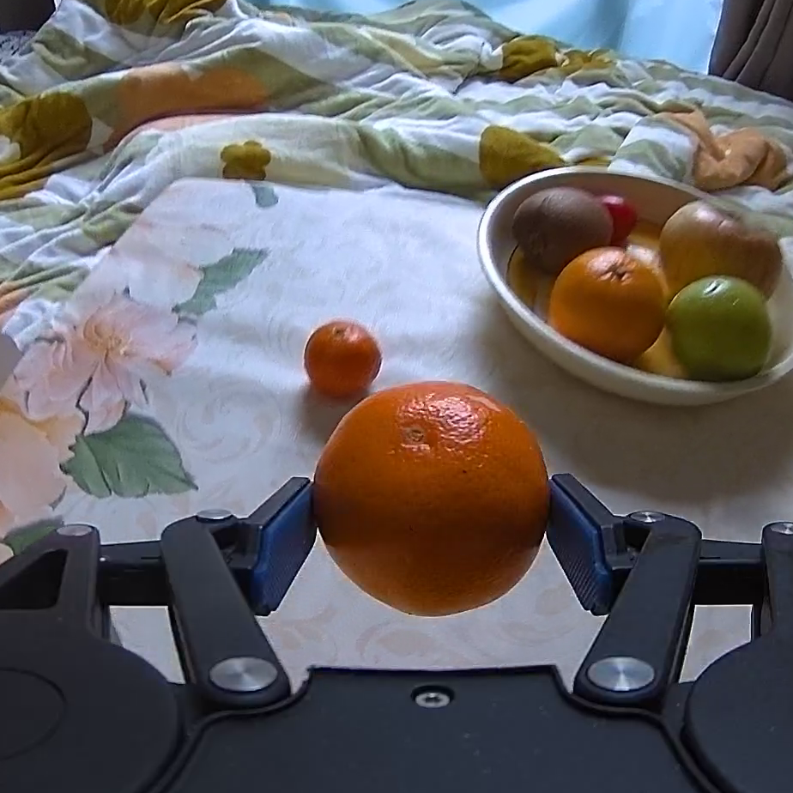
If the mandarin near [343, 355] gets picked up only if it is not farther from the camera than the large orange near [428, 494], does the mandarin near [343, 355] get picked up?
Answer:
no
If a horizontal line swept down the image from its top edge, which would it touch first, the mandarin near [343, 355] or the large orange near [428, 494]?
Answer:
the mandarin
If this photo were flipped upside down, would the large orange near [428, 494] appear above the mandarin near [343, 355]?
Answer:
yes
